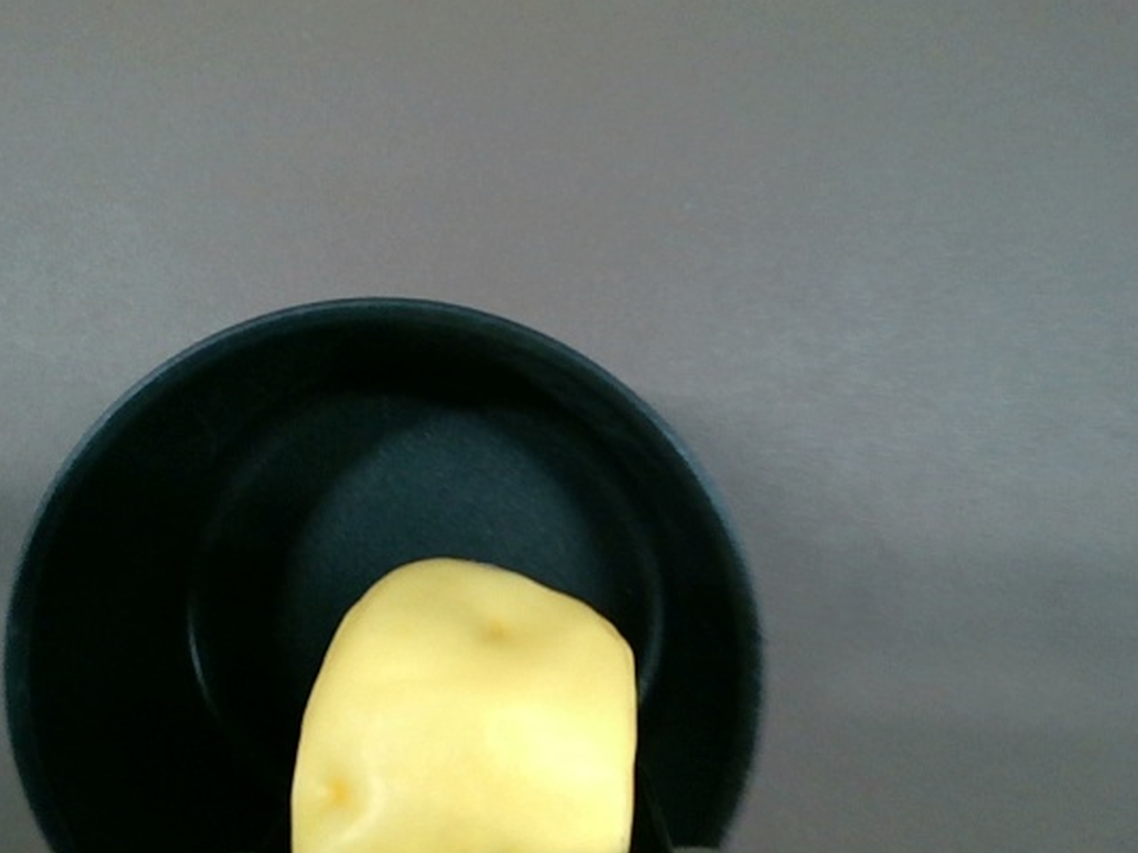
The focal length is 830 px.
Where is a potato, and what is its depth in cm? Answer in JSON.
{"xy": [463, 783], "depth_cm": 12.0}
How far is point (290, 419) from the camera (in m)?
0.254
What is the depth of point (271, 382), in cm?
21.9
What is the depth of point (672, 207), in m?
0.261
